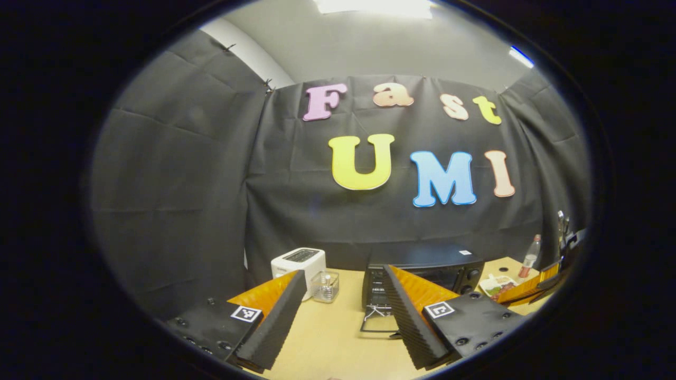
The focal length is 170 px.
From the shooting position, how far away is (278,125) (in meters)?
1.022

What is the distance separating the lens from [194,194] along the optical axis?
56.8 cm

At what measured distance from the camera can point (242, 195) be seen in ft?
2.810

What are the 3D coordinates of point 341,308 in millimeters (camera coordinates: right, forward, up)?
(12, 451, -446)

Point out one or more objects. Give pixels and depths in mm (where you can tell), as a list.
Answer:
- black electric oven (422, 269): 365 mm
- small clear container (326, 286)
- white toaster (298, 264): 502 mm

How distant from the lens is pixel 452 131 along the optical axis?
2.597ft

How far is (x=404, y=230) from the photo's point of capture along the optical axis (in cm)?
77.8

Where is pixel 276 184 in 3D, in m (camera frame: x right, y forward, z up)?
(-0.353, 0.917, 0.058)

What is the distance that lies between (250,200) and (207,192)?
29.1 centimetres

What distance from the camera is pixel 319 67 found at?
71.75 inches

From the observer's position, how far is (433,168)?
78.6 cm

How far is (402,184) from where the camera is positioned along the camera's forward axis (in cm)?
81.3

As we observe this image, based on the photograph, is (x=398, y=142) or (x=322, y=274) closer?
(x=322, y=274)

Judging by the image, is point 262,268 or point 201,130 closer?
point 201,130

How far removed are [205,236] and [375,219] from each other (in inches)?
33.49

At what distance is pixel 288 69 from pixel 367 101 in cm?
200.0

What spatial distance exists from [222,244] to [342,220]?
2.124 feet

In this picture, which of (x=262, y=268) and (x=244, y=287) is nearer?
(x=244, y=287)
